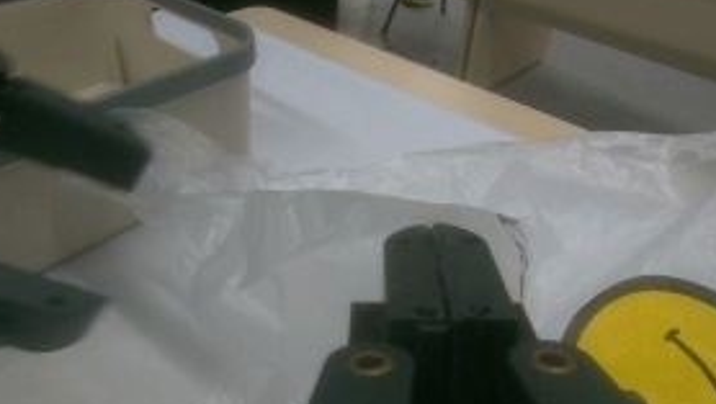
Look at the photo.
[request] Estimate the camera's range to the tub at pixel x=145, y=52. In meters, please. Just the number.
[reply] 0.449
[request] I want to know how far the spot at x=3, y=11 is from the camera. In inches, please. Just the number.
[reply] 16.0
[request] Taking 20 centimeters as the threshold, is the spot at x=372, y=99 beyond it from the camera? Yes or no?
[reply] Yes.
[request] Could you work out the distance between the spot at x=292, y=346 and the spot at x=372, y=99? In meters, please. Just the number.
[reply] 0.268
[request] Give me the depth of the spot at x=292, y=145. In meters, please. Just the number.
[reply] 0.422
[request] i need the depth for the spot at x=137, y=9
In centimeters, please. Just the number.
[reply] 43.7
